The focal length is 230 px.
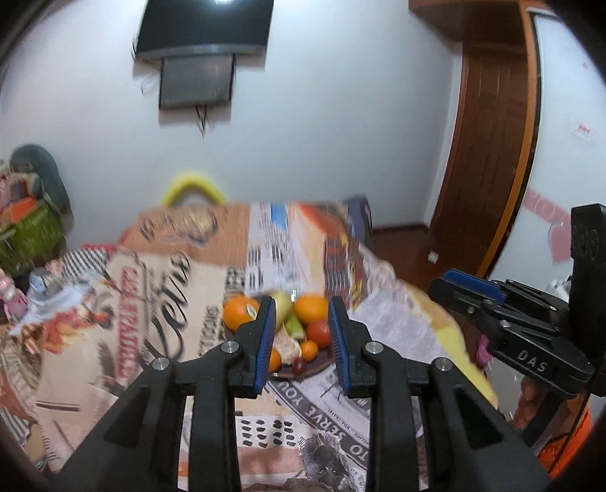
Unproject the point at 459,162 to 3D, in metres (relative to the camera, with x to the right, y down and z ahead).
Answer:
(1.403, -0.736, 1.657)

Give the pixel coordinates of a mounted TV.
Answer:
(204, 27)

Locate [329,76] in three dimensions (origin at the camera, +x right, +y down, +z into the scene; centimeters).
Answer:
(16.0, -103.9, 116.5)

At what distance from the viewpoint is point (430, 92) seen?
1.440 metres

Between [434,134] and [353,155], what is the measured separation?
3.026 feet

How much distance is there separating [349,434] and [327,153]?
1.491m

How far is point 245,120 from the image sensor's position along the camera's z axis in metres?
1.154

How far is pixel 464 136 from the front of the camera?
5.057 feet

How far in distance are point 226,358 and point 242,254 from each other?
19.44 inches

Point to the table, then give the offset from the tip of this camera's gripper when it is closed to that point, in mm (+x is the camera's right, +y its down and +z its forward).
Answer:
(170, 302), offset (-241, 72, 233)

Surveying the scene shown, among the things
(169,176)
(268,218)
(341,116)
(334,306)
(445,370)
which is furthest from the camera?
(341,116)

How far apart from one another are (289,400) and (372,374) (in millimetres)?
269

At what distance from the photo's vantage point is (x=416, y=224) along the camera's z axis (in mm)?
2192

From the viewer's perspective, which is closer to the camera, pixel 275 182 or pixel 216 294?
pixel 216 294

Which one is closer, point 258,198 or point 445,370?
point 445,370

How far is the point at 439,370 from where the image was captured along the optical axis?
62 mm

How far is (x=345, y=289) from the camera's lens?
0.493 meters

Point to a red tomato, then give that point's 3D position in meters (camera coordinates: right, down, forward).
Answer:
[319,332], at (0.024, 0.134, 0.336)

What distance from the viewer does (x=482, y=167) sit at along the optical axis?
144.7 cm

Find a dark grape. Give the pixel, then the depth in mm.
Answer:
(299, 365), 289 mm

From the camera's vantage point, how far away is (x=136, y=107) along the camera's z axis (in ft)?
2.795

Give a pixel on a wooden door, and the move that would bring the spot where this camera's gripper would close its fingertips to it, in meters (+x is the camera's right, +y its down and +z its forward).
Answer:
(492, 151), offset (1.538, -0.791, 1.187)
